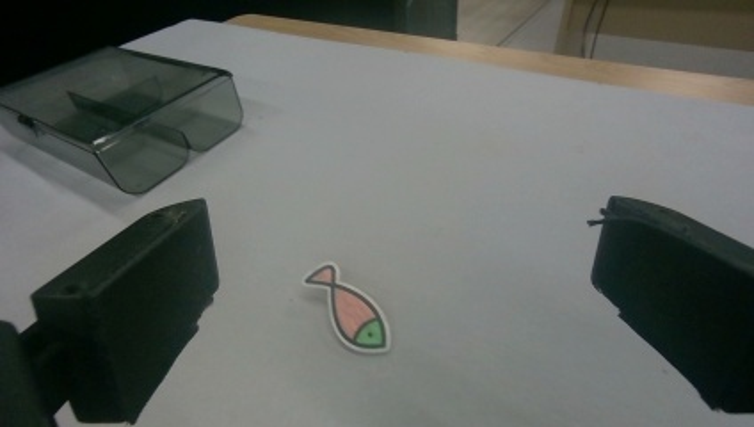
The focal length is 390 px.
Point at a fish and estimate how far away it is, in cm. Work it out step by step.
Pixel: (349, 310)
Edge pixels: (332, 323), (370, 297)
Span in pixels = sqrt((370 - 332)^2 + (323 - 297)^2) = 46 px
Actual span ≈ 2.3 cm
Depth = focal length * actual span / span in pixels = 390 * 2.3 / 46 = 19.5 cm
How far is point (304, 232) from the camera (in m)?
0.242
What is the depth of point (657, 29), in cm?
119.1
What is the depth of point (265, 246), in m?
0.236
